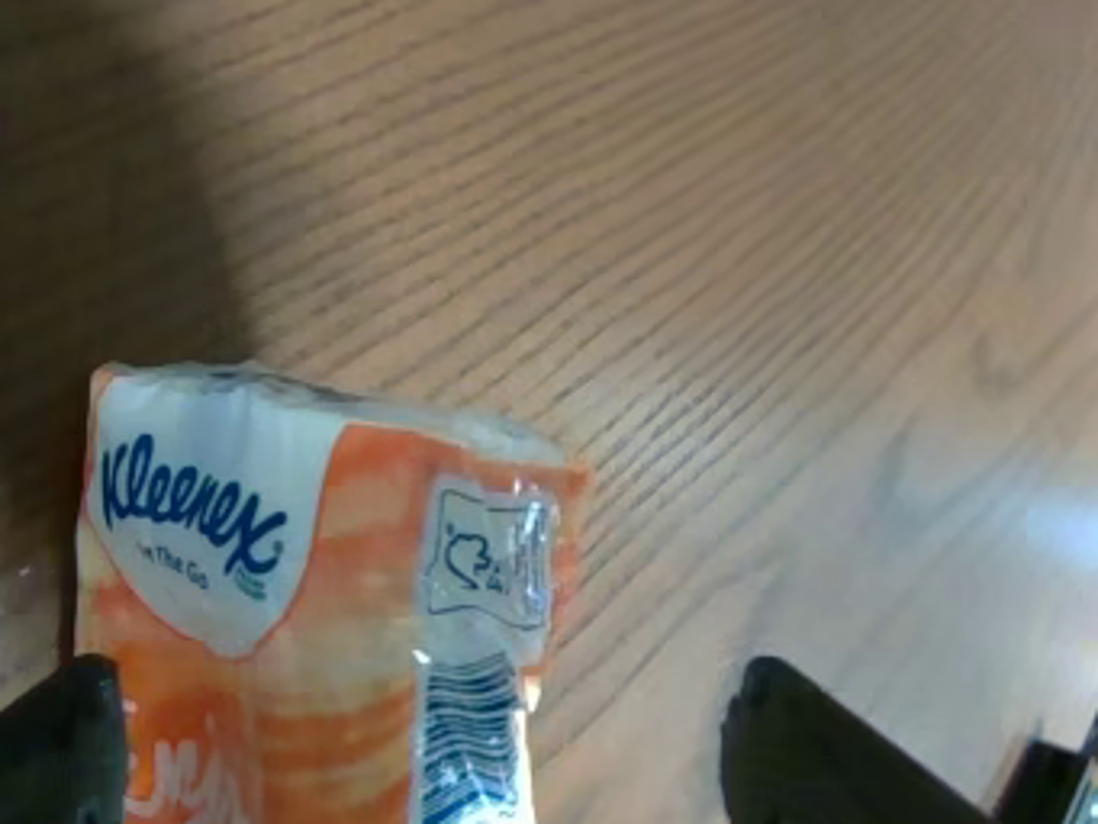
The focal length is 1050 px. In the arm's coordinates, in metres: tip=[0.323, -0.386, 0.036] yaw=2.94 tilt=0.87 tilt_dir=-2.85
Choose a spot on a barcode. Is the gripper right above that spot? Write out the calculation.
Barcode: pixel (468, 693)
Where the gripper would land: (406, 715)
Offset right in the image ≈ -0.003 m
Offset up in the image ≈ 0.006 m
Image right, in the arm's axes = (cos(yaw), sin(yaw)) = (cos(2.94), sin(2.94)) = (-0.980, 0.200)
Image up, in the arm's axes = (-sin(yaw), cos(yaw)) = (-0.200, -0.980)
Move = offset right × image right + offset up × image up = -0.003 × (-0.980, 0.200) + 0.006 × (-0.200, -0.980) = (0.002, -0.006) m
Target = tip + move = (0.323, -0.386) + (0.002, -0.006) = (0.325, -0.392) m
Distance to move = √(0.002² + (-0.006)²) = 0.006 m
Lined up (within 0.02 m)? 0.006 < 0.02, so yes
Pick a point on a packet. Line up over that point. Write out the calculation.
Packet: pixel (326, 532)
Where the gripper would land: (406, 715)
Offset right in the image ≈ -0.012 m
Offset up in the image ≈ 0.020 m
Image right, in the arm's axes = (cos(yaw), sin(yaw)) = (cos(2.94), sin(2.94)) = (-0.980, 0.200)
Image up, in the arm's axes = (-sin(yaw), cos(yaw)) = (-0.200, -0.980)
Move = offset right × image right + offset up × image up = -0.012 × (-0.980, 0.200) + 0.020 × (-0.200, -0.980) = (0.008, -0.022) m
Target = tip + move = (0.323, -0.386) + (0.008, -0.022) = (0.331, -0.408) m
Distance to move = √(0.008² + (-0.022)²) = 0.023 m
Lined up to begin with (within 0.02 m)? 0.023 ≥ 0.02, so no
